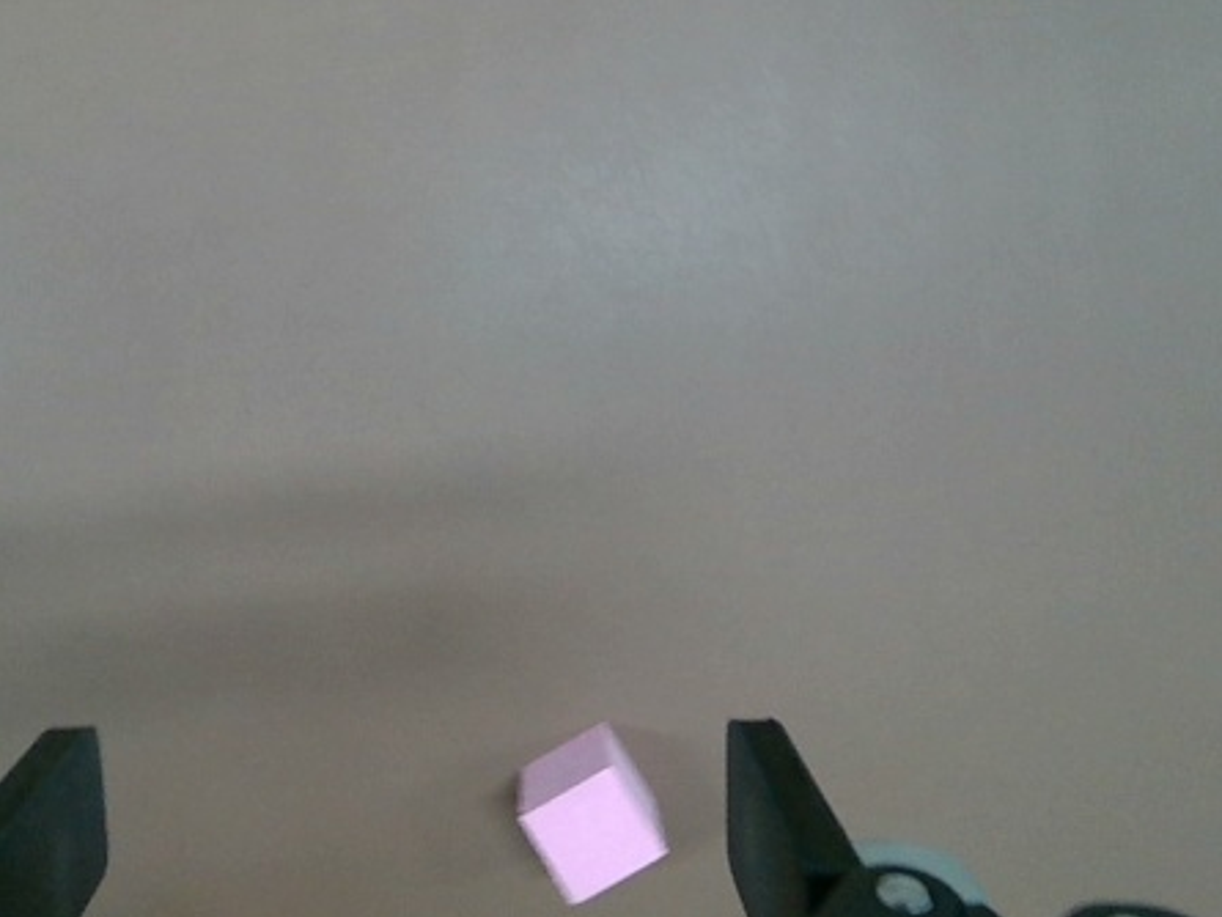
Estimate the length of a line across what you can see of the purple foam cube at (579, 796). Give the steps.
True size ~ 8.1 cm
Endpoints: (553, 750), (625, 876)
Size in pixels = sqrt((625 - 553)**2 + (876 - 750)**2) = 145 px
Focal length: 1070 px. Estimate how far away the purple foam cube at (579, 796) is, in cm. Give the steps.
Depth = focal length * true size / size in pixels = 1070 * 8.1 / 145 = 59.8 cm
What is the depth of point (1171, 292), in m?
0.628
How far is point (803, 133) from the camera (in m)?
0.634
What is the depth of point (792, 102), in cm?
63.4
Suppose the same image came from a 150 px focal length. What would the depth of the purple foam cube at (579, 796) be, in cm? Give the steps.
Depth = focal length * true size / size in pixels = 150 * 8.1 / 145 = 8.4 cm
